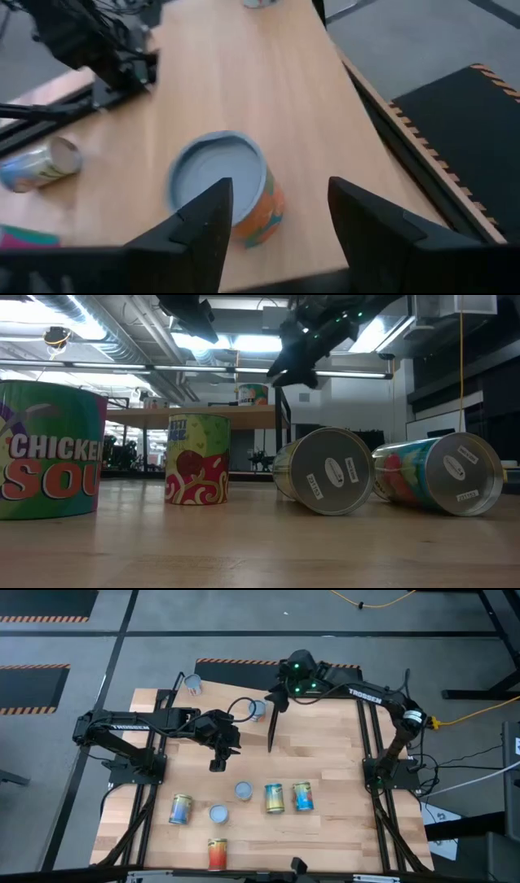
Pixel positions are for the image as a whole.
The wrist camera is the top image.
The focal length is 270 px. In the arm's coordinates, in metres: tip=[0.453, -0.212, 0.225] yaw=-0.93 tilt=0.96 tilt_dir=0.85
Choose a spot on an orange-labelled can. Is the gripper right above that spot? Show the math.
Orange-labelled can: at (261, 213)
Spot straight below the gripper: (309, 236)
Gap right in the picture ≈ -0.021 m
Gap up in the picture ≈ 0.004 m
Picture right, in the arm's axes = (cos(yaw), sin(yaw)) = (cos(-0.93), sin(-0.93)) = (0.598, -0.802)
Picture up, in the arm's axes = (-sin(yaw), cos(yaw)) = (0.802, 0.598)
Move = gap right · picture right + gap up · picture up = -0.021 · (0.598, -0.802) + 0.004 · (0.802, 0.598) = (-0.009, 0.019) m
Target = tip + move = (0.453, -0.212) + (-0.009, 0.019) = (0.444, -0.193) m
Length of the move = √((-0.009)² + 0.019²) = 0.021 m
Lined up (within 0.02 m)? 0.021 ≥ 0.02, so no
